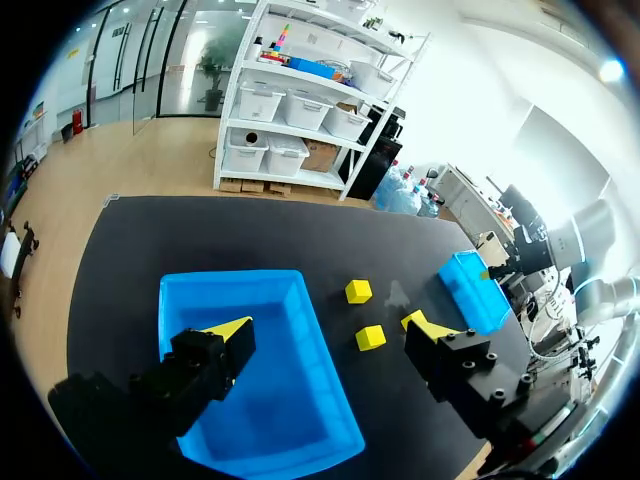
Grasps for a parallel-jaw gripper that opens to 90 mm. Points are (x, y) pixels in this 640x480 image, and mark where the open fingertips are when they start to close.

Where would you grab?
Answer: [[344, 342], [388, 340]]

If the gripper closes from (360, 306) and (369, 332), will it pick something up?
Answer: No

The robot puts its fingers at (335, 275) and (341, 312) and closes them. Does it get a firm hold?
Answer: No

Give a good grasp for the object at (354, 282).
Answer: [[355, 277], [363, 313]]

